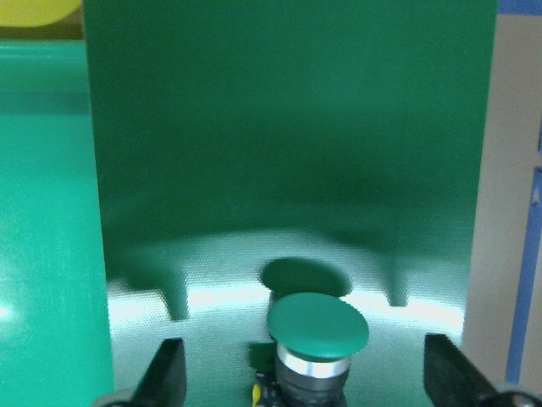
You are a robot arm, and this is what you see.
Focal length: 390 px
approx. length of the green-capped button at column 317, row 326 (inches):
1.5
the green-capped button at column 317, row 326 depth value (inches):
5.8
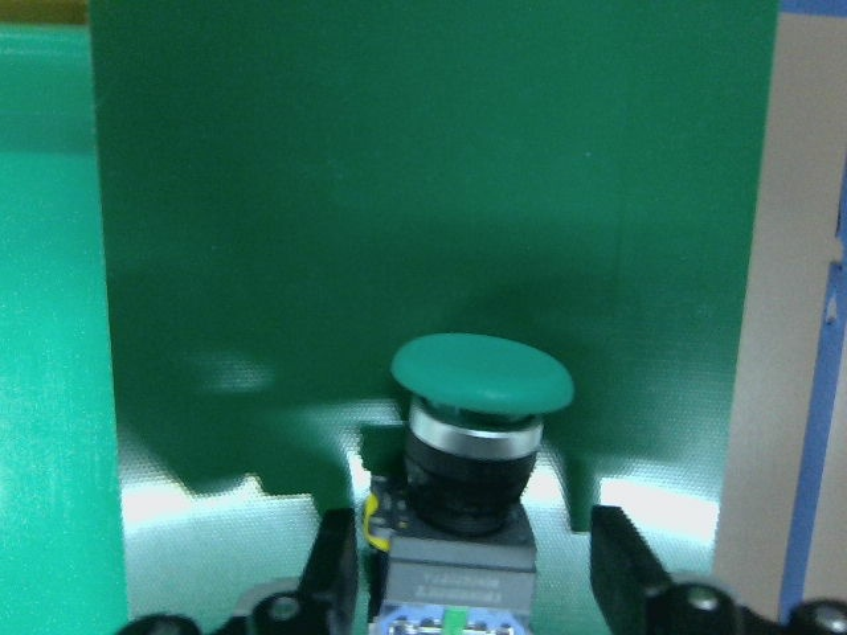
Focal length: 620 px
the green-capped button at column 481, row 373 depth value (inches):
5.2
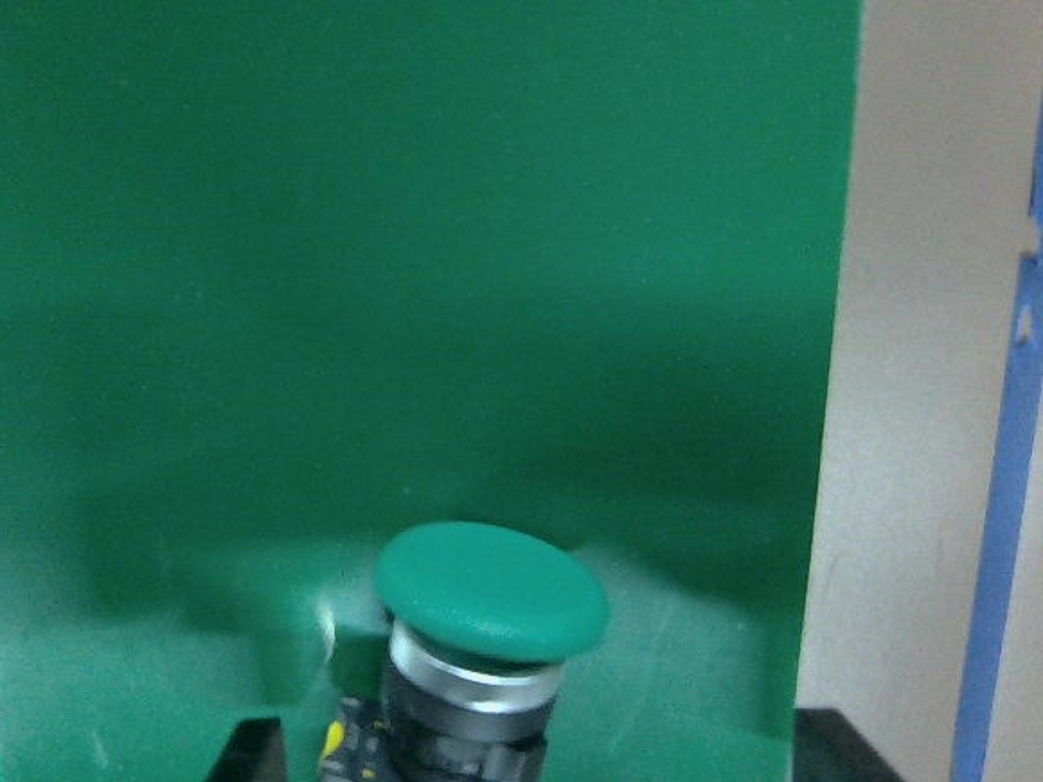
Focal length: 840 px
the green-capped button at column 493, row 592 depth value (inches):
5.5
